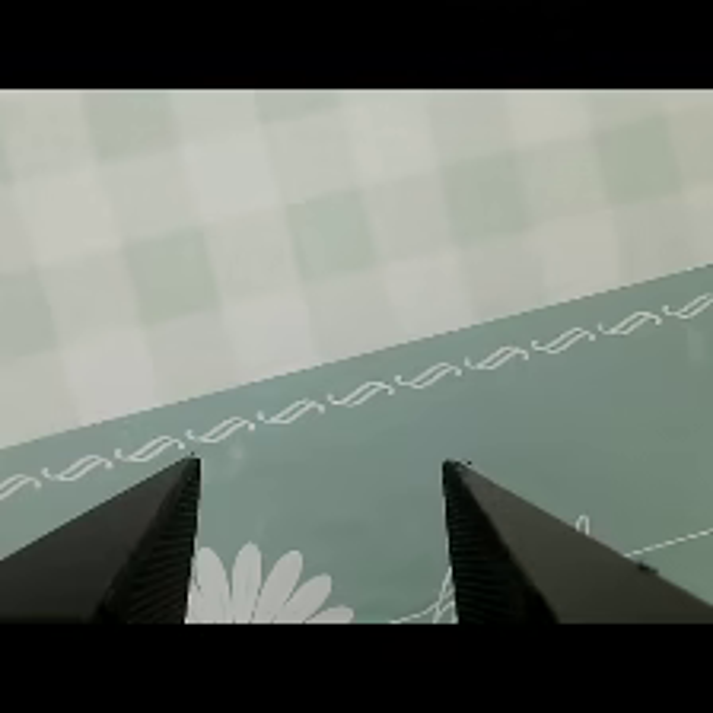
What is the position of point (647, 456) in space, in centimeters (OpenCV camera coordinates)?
(16.0, 4.5, 38.9)

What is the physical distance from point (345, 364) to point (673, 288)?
0.558 ft

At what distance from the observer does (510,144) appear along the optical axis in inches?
14.73

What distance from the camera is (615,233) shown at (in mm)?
381

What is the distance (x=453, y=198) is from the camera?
1.224 ft

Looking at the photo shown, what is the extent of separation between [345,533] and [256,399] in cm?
7.9

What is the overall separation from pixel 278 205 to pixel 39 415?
151 millimetres

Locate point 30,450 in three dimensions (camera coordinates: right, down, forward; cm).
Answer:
(-14.2, 3.8, 36.0)

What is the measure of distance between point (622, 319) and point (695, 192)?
0.242 ft

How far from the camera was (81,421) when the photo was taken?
363mm

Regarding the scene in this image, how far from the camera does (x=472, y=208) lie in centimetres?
37.4

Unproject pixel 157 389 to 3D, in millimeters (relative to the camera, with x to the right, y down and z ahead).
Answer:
(-84, 10, 366)

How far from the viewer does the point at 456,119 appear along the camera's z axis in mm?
371

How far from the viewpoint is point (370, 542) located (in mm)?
378

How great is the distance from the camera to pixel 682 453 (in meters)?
0.39

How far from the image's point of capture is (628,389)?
386 mm

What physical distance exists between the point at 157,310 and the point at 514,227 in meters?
0.18

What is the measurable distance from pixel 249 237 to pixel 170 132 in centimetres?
6.1
